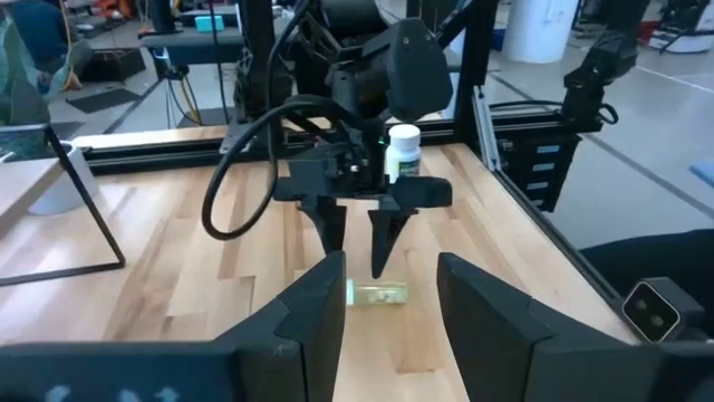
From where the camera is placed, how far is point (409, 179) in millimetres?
320

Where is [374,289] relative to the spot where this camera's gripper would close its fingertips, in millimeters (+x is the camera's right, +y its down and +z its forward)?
(5, 70, 269)

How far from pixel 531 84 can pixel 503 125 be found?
3.148 metres

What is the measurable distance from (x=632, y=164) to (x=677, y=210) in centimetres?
48.0

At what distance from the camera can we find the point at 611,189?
2.035 metres

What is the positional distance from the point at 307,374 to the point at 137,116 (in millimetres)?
3590

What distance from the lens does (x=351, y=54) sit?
1.041 ft

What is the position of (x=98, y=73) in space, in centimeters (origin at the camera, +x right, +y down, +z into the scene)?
(-271.8, -136.5, 371.7)

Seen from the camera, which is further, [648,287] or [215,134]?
[215,134]

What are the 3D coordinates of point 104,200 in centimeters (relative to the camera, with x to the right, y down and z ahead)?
(-39.0, -0.6, 54.6)

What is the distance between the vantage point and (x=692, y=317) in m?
0.291

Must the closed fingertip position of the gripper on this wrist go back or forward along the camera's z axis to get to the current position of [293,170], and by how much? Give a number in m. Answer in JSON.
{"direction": "forward", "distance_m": 0.214}

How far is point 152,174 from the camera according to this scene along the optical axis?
0.607m

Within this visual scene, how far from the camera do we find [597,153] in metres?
2.384

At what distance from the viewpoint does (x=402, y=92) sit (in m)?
0.278

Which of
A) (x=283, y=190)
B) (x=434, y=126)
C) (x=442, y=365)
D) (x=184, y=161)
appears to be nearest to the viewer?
(x=442, y=365)

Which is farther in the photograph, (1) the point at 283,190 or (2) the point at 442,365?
(1) the point at 283,190

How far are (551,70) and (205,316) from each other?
13.749 feet

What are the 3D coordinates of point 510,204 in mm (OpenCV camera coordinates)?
(213, 1, 512)

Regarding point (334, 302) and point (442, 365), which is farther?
point (442, 365)

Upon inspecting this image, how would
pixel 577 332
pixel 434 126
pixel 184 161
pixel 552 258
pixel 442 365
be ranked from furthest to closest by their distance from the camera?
pixel 434 126 → pixel 184 161 → pixel 552 258 → pixel 442 365 → pixel 577 332

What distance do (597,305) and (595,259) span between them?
13.87 inches

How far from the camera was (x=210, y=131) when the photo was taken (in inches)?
28.52

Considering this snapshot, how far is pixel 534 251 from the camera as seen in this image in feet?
1.421

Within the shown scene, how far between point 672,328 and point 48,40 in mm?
4351

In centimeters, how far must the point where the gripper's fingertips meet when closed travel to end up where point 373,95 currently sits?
23.0

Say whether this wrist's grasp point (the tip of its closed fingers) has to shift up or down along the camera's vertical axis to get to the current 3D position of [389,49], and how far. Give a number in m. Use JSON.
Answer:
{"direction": "up", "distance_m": 0.141}
